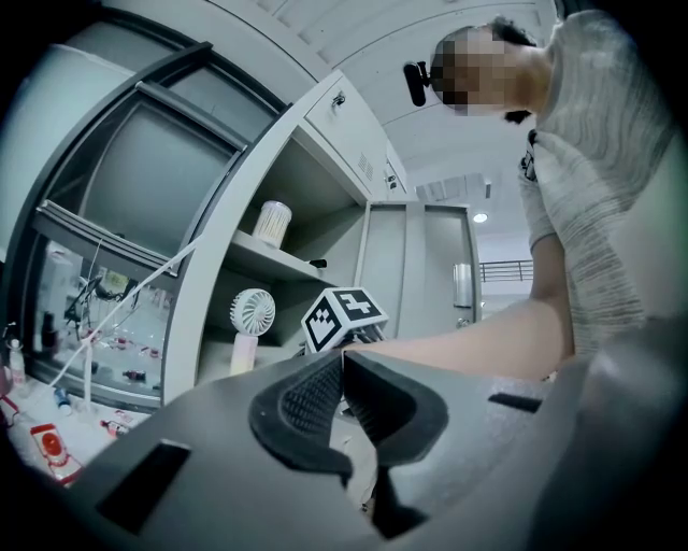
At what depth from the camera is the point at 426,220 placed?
1.151 feet

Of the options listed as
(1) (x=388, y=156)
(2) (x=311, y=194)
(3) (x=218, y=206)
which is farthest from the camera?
(1) (x=388, y=156)

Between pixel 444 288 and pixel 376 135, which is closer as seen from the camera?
pixel 444 288

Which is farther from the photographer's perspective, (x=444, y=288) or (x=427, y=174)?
(x=427, y=174)

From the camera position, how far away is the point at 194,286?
12.6cm

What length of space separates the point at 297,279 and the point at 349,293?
0.922 feet

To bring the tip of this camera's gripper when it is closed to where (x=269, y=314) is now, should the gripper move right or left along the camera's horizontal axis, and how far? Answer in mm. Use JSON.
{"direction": "left", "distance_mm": 113}

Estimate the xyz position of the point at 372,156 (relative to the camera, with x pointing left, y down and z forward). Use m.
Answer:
(-0.092, -0.369, 0.442)

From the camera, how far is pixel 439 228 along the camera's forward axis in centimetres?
33.5

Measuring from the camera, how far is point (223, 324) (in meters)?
0.460

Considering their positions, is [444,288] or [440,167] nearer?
[444,288]

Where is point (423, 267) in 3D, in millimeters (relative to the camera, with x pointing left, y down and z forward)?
(-162, -12, 310)

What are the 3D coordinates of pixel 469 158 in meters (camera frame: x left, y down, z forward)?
(-1.312, -1.196, 1.221)

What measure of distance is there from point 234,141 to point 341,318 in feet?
3.762

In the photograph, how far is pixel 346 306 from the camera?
0.611 ft

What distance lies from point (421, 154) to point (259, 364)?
2278 millimetres

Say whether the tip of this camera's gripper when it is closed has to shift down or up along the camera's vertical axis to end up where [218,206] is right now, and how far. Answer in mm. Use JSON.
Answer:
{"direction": "up", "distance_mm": 127}

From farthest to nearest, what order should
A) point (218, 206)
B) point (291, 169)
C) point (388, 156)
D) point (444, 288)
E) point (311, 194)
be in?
point (388, 156) > point (311, 194) > point (291, 169) > point (444, 288) > point (218, 206)

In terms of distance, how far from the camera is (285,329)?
0.471 metres

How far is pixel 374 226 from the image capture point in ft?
1.262

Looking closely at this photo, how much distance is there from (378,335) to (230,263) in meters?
0.466

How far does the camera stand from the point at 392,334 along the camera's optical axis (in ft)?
0.968

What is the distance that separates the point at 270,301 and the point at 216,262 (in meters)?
0.094

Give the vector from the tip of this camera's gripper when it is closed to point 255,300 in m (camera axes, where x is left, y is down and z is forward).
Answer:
(0.120, -0.018, 0.081)

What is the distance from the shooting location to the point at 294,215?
1.874 ft

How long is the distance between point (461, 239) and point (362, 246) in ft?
0.744

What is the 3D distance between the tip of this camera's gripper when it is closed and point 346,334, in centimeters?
6.1
